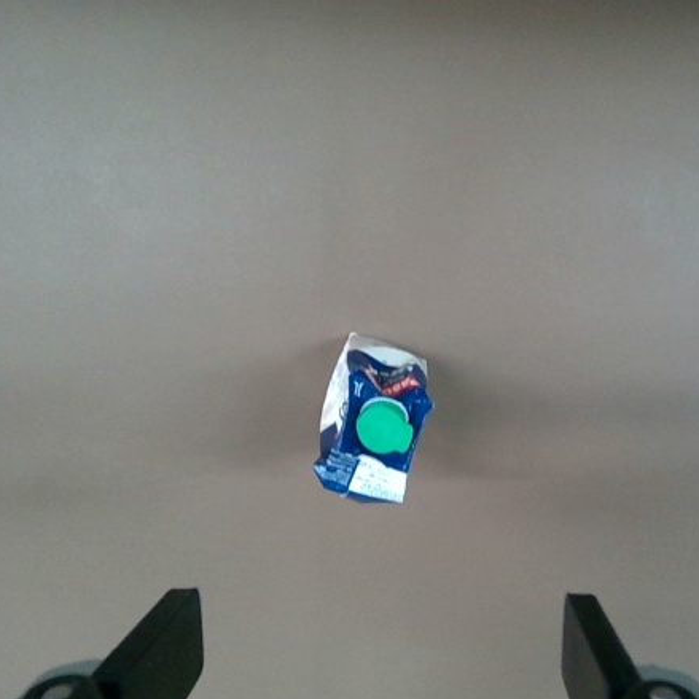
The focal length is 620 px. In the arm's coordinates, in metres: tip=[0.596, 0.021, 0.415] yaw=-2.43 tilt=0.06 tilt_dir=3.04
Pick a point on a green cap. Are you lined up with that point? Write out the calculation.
Green cap: at (384, 429)
Where the gripper would land: (394, 426)
Error right in the picture ~ -0.007 m
Error up in the picture ~ -0.002 m
Picture right, in the arm's axes = (cos(yaw), sin(yaw)) = (cos(-2.43), sin(-2.43)) = (-0.757, -0.653)
Picture up, in the arm's axes = (-sin(yaw), cos(yaw)) = (0.653, -0.757)
Move = error right * picture right + error up * picture up = -0.007 * (-0.757, -0.653) + (-0.002) * (0.653, -0.757) = (0.004, 0.006) m
New position = tip + move = (0.596, 0.021) + (0.004, 0.006) = (0.600, 0.027) m
Length of the move = sqrt(0.004**2 + 0.006**2) = 0.007 m
Lined up (within 0.02 m)? 0.007 < 0.02, so yes
